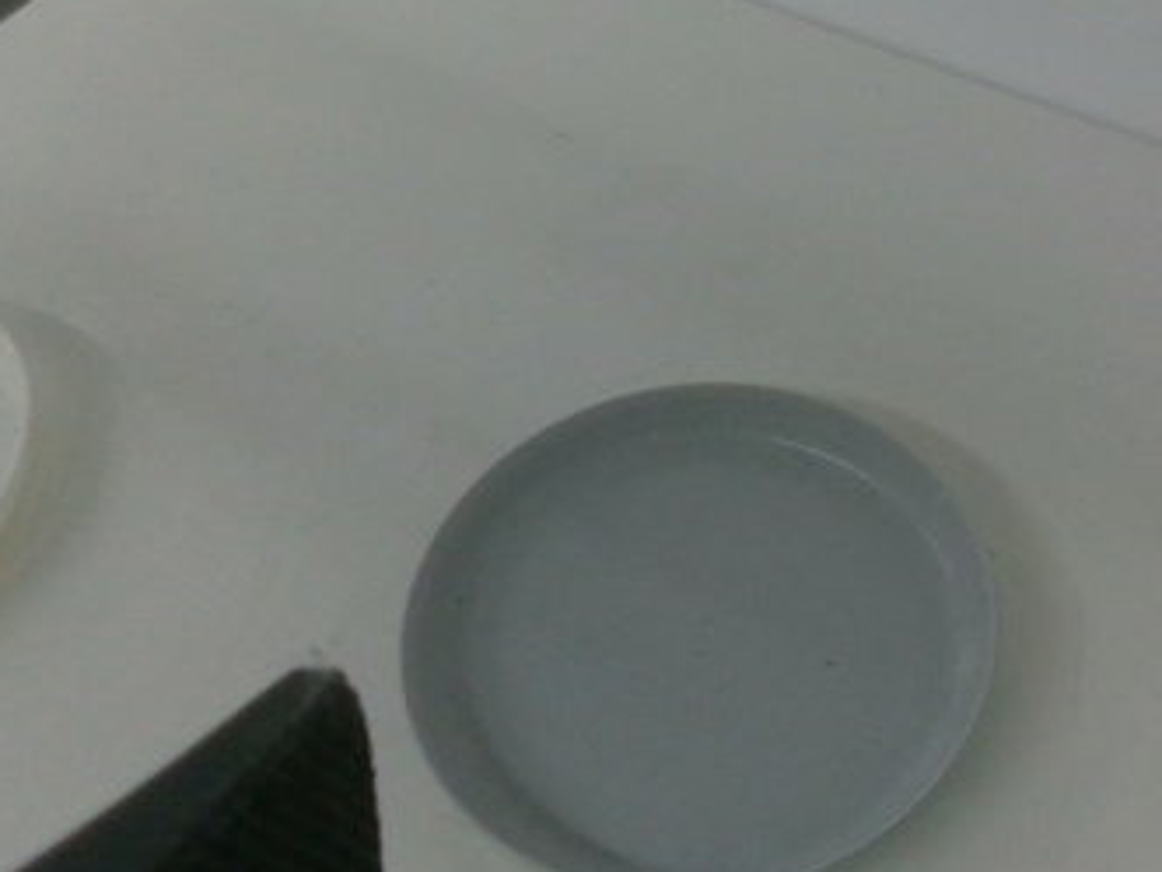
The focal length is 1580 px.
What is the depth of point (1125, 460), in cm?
55.1
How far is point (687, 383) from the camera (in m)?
0.584
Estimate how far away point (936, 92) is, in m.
0.672
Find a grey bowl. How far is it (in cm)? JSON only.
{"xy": [698, 632], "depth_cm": 51.5}
